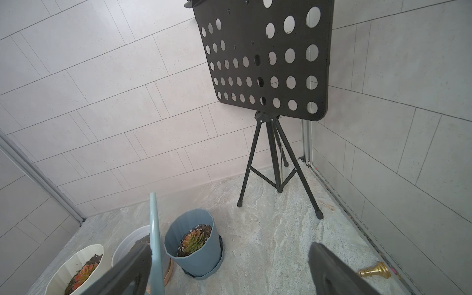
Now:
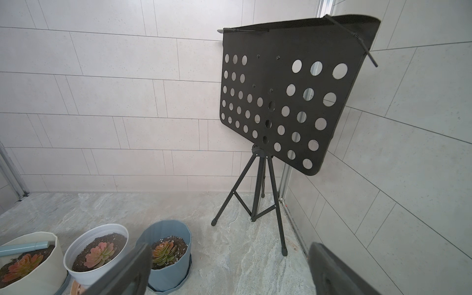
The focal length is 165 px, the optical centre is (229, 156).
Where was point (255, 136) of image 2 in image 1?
[253, 102]
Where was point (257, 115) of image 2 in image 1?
[247, 78]
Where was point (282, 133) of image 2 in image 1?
[276, 85]
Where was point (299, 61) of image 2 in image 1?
out of view
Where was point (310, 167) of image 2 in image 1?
[315, 110]
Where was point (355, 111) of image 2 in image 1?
[362, 25]
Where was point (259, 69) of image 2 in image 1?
[234, 25]
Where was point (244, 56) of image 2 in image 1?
[217, 20]
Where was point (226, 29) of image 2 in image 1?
[193, 1]
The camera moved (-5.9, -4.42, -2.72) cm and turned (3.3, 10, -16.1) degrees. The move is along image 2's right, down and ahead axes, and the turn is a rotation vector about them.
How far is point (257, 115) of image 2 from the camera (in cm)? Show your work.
Same point in image 1: (247, 78)
Lens distortion: small, but non-square pixels can throw off triangulation
Depth: about 46.9 cm
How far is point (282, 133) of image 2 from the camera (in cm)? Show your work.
Same point in image 1: (276, 85)
Lens distortion: small, but non-square pixels can throw off triangulation
Depth: about 41.0 cm
